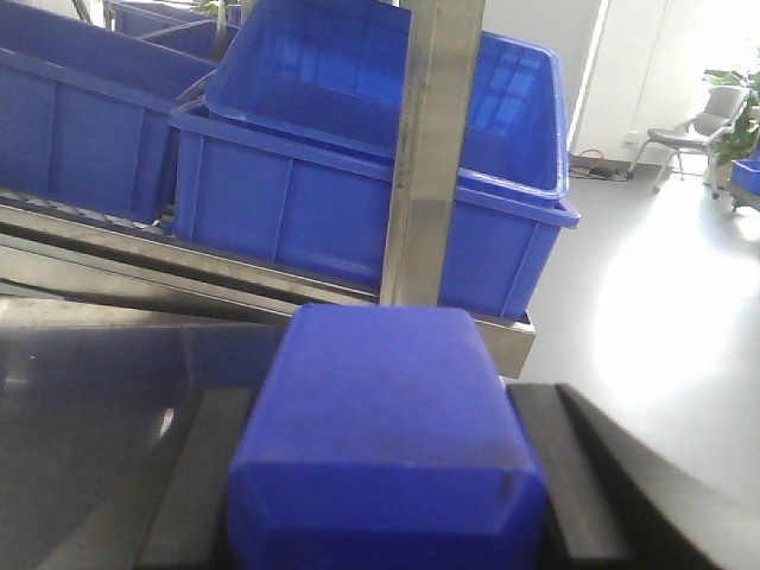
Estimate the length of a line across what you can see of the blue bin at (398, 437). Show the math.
Real span ≈ 3.8 cm
Opposite edges: (242, 437), (525, 437)
Span in the image = 525 - 242 = 283 px
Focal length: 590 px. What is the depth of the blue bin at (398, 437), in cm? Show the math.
Depth = focal length · real span / span in the image = 590 · 3.8 / 283 = 7.9 cm
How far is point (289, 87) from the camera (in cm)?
87.4
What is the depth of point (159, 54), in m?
0.899
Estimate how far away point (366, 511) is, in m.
0.072
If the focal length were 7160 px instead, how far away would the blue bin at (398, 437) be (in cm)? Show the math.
Depth = focal length · real span / span in the image = 7160 · 3.8 / 283 = 96.1 cm
